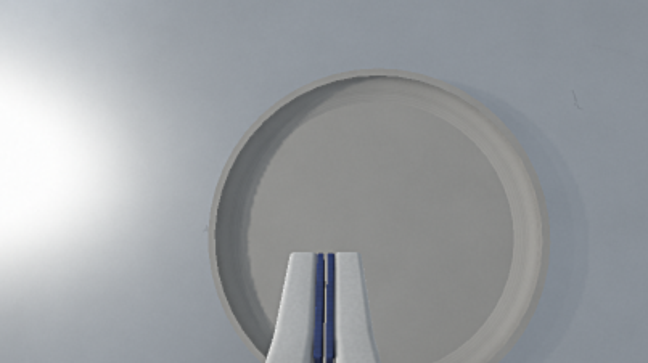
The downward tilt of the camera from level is 80 degrees.
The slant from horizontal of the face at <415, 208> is 0 degrees.
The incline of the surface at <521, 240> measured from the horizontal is 24 degrees.
